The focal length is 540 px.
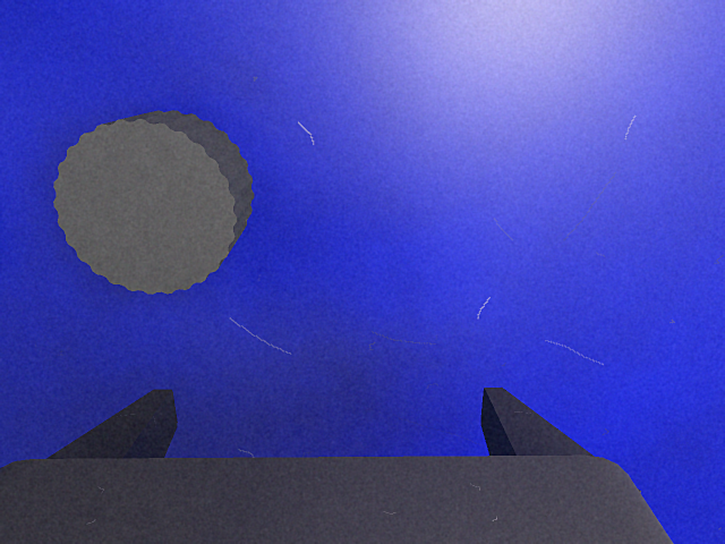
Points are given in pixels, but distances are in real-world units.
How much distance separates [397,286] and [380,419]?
0.062 metres

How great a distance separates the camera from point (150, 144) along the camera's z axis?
153 millimetres

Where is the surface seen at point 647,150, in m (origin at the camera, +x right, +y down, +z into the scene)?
(0.100, -0.043, 0.189)

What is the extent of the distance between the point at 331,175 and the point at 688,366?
0.545ft

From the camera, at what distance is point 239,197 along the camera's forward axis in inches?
6.59

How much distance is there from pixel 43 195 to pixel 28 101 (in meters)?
0.032

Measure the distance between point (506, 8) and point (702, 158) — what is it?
0.291 ft

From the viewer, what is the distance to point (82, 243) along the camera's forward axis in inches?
6.44

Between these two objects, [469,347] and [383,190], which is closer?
[383,190]

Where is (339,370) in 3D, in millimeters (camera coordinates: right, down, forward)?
(-9, 40, 218)

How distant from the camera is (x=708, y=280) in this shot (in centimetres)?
20.8

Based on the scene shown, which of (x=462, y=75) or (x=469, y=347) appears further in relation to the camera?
(x=469, y=347)

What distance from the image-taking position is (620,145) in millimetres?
188

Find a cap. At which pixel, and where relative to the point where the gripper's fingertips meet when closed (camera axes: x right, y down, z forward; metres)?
(153, 200), offset (-0.052, -0.063, -0.007)

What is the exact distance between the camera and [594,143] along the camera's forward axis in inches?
7.39

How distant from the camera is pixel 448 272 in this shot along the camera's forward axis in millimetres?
204

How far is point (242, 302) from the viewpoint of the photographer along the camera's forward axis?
20.6 cm
